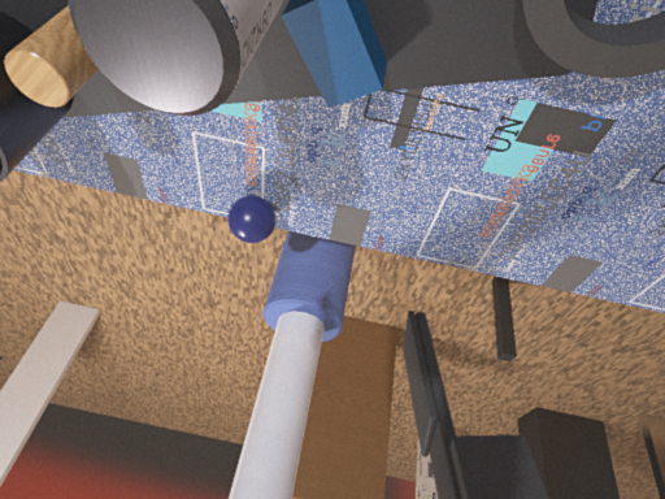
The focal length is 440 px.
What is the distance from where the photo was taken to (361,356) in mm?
1940

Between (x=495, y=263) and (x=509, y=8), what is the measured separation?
0.711 feet

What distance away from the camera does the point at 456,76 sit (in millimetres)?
263

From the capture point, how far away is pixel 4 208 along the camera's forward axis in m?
1.841

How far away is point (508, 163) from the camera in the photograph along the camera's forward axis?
30.6 cm

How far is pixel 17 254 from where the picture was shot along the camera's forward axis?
2.118 metres

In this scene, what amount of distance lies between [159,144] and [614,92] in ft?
1.032

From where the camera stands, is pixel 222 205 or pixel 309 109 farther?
pixel 222 205

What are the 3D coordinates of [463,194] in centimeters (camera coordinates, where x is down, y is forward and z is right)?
(-4.2, 33.4, 9.9)

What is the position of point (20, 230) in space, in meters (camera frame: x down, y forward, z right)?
(-0.084, 1.953, -1.389)

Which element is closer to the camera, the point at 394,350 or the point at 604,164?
the point at 604,164

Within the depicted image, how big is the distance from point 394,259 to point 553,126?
1.403 m

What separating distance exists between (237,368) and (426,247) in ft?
8.515

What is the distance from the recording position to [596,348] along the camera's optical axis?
1.922 m

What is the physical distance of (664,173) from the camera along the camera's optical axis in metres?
0.292

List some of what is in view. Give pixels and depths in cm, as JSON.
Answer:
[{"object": "ball", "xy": [251, 218], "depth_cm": 34.7}, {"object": "block", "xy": [338, 47], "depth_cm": 23.0}, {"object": "cylinder", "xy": [51, 63], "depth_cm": 22.4}]

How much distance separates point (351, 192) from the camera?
0.352 meters

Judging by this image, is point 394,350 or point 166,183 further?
point 394,350
